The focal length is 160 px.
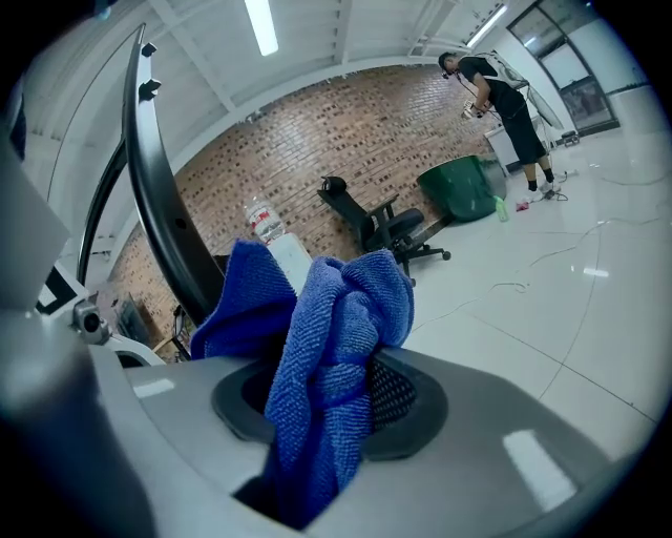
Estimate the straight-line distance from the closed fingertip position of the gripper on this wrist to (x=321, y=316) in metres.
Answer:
0.040

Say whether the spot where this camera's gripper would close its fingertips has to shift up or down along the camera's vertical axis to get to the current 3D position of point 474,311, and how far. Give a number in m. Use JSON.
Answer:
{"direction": "down", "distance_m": 0.156}

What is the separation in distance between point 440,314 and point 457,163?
4.235ft

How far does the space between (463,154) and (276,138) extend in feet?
8.064

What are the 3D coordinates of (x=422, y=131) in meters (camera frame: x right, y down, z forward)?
(1.158, -1.713, 1.515)

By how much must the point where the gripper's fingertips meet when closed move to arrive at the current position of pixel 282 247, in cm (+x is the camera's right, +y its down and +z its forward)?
(-37.2, -19.7, 109.7)

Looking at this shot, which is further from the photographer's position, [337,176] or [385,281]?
[337,176]

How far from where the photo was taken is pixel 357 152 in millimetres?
1509

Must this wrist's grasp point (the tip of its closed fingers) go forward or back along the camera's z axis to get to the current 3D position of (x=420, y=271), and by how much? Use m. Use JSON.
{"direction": "forward", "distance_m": 1.080}

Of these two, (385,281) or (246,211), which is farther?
(246,211)

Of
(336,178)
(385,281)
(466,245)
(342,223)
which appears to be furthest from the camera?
(342,223)

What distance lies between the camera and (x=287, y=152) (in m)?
1.451

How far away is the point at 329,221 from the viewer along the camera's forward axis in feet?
5.197

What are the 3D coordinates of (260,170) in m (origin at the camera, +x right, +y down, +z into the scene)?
(-0.746, -1.003, 1.454)

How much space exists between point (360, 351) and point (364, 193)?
5.686ft

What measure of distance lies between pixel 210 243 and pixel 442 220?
2679 millimetres

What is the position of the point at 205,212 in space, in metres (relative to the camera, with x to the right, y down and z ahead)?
(-1.405, -0.591, 1.452)

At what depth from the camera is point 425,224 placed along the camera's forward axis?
5.464 ft

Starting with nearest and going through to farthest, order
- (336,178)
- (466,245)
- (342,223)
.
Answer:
(466,245) → (336,178) → (342,223)

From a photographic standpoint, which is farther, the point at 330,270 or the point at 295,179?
the point at 295,179

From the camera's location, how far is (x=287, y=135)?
1418 millimetres

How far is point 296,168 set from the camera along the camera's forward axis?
1.486 meters

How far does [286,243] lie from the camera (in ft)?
3.942

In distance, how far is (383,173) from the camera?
156.1 cm

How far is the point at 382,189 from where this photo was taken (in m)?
1.583

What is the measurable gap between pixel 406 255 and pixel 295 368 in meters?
1.376

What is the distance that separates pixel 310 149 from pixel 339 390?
1.920 metres
